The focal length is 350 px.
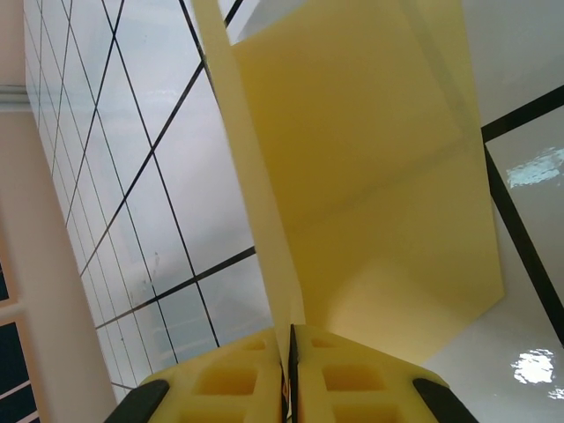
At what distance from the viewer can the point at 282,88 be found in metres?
0.137

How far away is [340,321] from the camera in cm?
14.0

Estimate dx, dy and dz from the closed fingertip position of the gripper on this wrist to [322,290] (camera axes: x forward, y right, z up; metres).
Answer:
(0.051, 0.015, 0.003)

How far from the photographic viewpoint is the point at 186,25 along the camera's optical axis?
0.186 m

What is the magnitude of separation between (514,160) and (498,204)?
12mm

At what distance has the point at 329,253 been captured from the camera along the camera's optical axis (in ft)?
0.449

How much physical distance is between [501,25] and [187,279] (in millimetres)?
230

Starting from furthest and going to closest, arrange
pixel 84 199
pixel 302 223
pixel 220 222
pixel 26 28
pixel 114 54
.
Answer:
pixel 26 28
pixel 84 199
pixel 114 54
pixel 220 222
pixel 302 223

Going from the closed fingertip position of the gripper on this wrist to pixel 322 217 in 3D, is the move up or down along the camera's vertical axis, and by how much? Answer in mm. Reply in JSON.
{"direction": "up", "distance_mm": 34}

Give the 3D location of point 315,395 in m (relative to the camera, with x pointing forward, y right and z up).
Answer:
(0.058, 0.006, -0.030)

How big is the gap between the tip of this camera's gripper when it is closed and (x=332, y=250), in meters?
0.050

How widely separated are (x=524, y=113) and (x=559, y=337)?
0.055 meters

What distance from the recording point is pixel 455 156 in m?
0.094

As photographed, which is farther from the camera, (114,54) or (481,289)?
(114,54)

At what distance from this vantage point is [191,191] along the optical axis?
8.68 inches

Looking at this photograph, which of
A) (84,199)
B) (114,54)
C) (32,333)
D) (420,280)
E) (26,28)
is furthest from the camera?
(32,333)

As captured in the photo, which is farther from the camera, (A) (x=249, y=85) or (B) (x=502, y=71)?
(A) (x=249, y=85)

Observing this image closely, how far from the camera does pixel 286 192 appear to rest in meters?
0.148

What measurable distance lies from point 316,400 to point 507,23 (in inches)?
3.58

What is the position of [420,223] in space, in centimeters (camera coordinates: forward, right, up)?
(10.5, 4.2, -0.2)

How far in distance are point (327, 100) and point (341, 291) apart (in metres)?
0.072

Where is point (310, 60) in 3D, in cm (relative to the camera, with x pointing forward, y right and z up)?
(12.4, 1.0, 5.6)

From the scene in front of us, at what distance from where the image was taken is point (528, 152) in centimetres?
8.2

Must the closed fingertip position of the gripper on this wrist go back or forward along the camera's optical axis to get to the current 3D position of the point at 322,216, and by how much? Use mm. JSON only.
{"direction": "forward", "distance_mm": 43}

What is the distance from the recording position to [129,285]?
38.5cm

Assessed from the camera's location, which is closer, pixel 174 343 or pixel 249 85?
pixel 249 85
